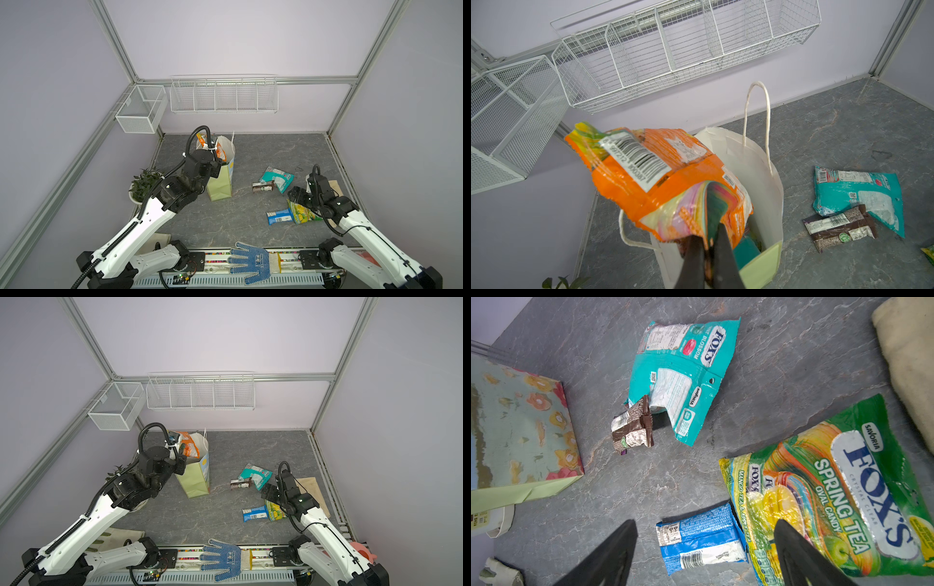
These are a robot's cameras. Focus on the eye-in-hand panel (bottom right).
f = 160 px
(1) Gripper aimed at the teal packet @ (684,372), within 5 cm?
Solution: no
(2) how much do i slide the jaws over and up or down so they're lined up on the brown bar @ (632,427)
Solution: 8.6 cm left, then 0.7 cm up
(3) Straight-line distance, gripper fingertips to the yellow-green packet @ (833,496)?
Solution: 11.3 cm
